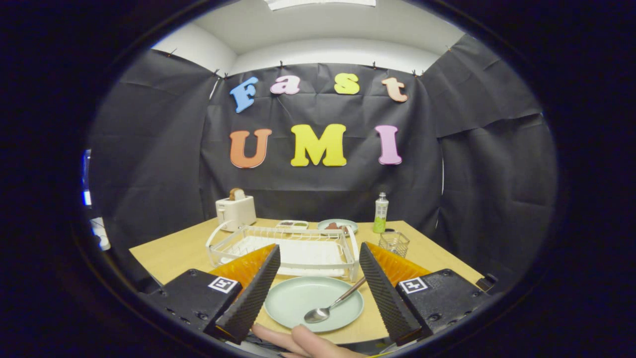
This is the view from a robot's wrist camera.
In the real scene, the small tray seen at 292,224 and the green bottle seen at 380,213 are separated by seventeen inches, point to point.
The green bottle seen at 380,213 is at a depth of twenty-six inches.
In the comparison between the small tray seen at 292,224 and the pale green plate seen at 298,298, the closer to the camera is the pale green plate.
Between point 401,139 and the white toaster seen at 235,211, the nearer to the camera turns out to be the white toaster seen at 235,211.
